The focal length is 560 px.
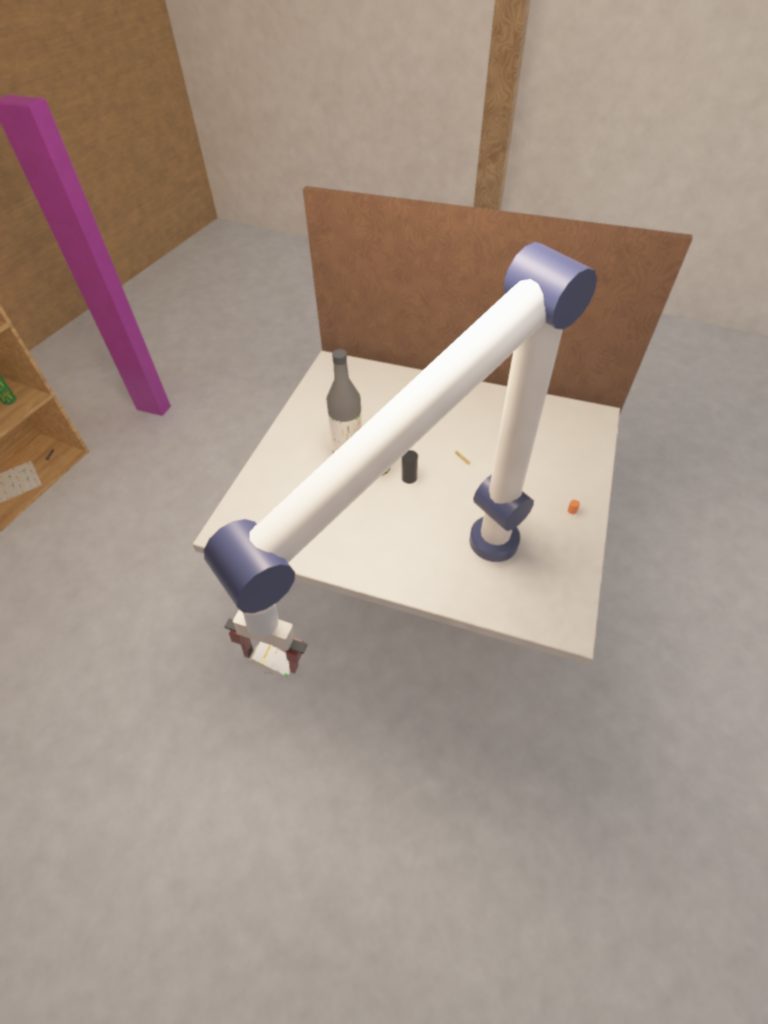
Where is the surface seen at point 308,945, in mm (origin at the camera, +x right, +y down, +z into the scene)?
(-188, 1080, 1386)

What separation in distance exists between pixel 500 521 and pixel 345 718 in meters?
0.980

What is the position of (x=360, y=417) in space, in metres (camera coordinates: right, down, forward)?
(-0.053, -0.212, 1.247)

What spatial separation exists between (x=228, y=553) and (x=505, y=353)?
0.425 m

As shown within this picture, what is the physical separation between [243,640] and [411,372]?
3.186 feet

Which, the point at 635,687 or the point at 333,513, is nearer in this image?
the point at 333,513

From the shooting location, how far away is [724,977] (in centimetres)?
133.6

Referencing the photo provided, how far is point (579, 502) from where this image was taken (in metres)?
1.227

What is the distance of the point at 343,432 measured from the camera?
124.9 centimetres

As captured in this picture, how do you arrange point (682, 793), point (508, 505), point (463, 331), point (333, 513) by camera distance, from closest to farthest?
point (333, 513), point (508, 505), point (463, 331), point (682, 793)

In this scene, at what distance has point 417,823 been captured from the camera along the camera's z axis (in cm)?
154.9

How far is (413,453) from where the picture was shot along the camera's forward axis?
126.6 cm

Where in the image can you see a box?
(270, 661)

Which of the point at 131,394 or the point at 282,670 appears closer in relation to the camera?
the point at 282,670

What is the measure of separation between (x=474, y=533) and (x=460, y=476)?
19.7 centimetres

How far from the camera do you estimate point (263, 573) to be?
646 millimetres

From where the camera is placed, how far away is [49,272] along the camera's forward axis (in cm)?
292.4

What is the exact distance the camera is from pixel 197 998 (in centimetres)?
132.7
